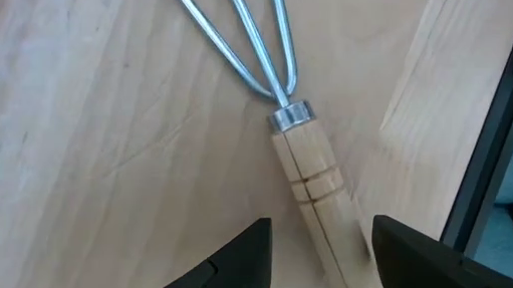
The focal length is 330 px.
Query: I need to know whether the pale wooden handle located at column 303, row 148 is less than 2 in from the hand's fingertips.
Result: Yes
